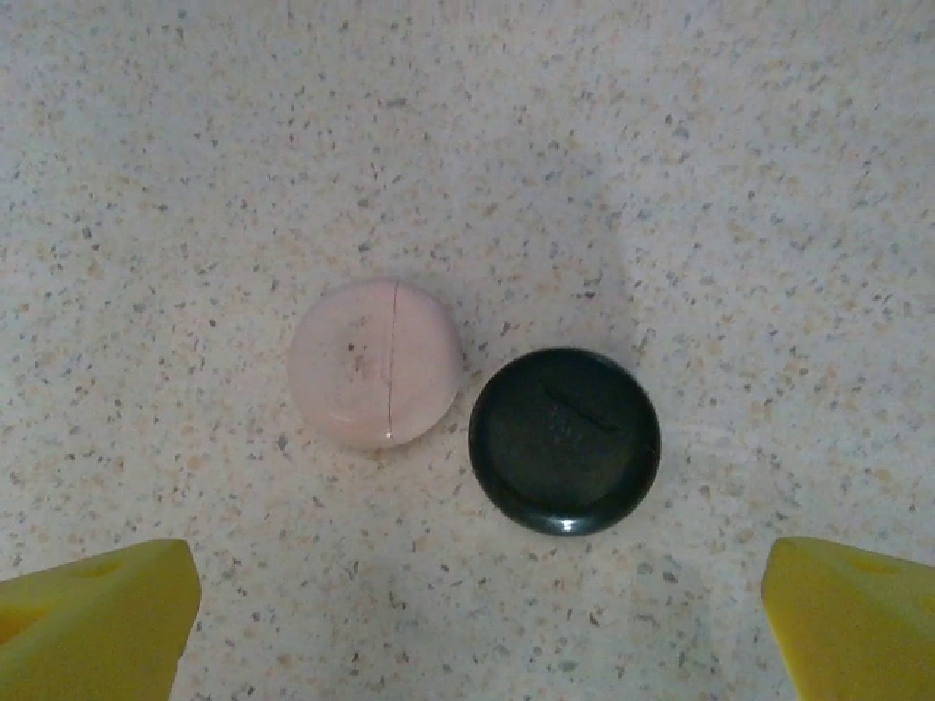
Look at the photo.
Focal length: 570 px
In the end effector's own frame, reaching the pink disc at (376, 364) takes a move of 27 millimetres to the left, 2 millimetres up and 69 millimetres forward.
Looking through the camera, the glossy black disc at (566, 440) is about 141 millimetres away.
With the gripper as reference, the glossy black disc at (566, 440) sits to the right.
